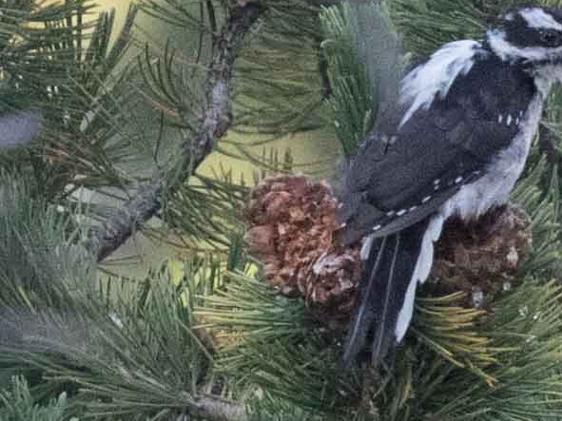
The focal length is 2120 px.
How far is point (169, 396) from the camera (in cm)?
96.1
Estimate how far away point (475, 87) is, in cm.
112.6
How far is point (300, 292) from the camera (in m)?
0.847
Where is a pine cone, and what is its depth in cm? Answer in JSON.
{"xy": [303, 245], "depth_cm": 85.4}
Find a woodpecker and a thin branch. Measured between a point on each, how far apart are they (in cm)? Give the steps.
Woodpecker: at (449, 157), depth ≈ 106.1 cm
Thin branch: at (194, 141), depth ≈ 111.0 cm
Offset in the image plane ≈ 13.4 cm
Depth offset = 111.0 − 106.1 = 4.9 cm
Total distance = √(offset in the image plane² + depth offset²) = √(13.4² + 4.9²) = 14.3 cm
